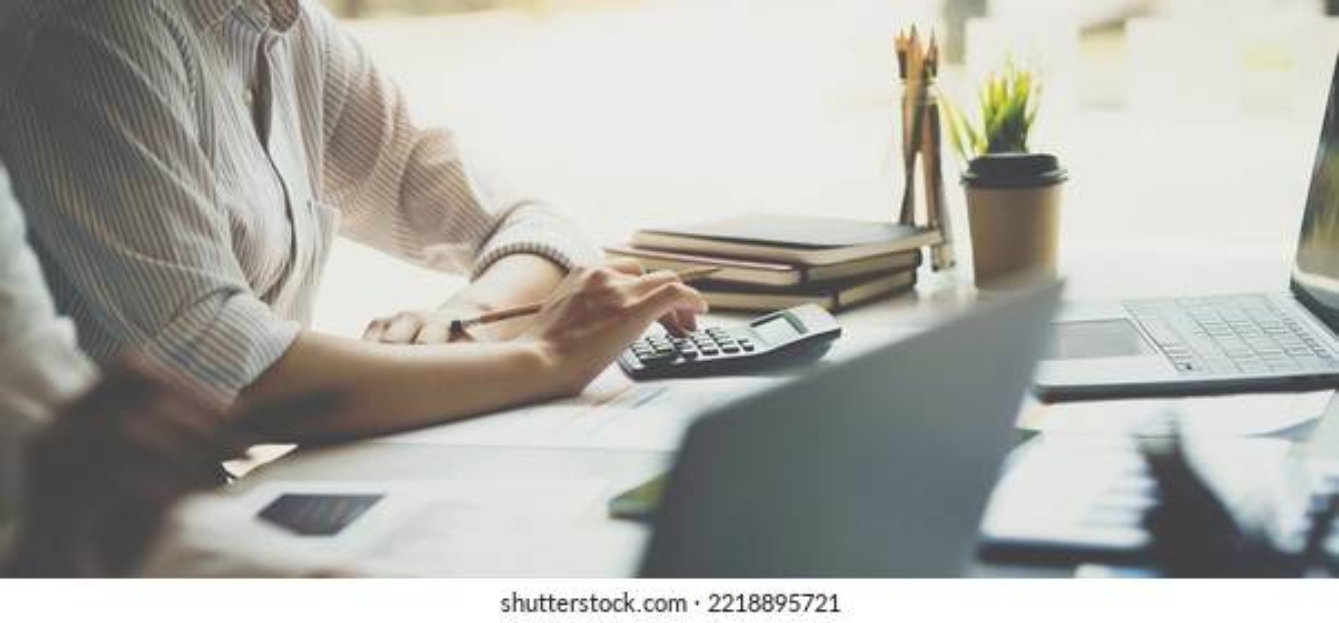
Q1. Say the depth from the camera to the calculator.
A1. 1.36 metres.

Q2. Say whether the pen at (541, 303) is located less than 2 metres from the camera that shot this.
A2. Yes.

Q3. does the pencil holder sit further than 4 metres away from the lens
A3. No.

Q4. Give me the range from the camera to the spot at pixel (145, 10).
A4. 1.29 metres.

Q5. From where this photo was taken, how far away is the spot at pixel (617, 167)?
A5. 2.23 metres.

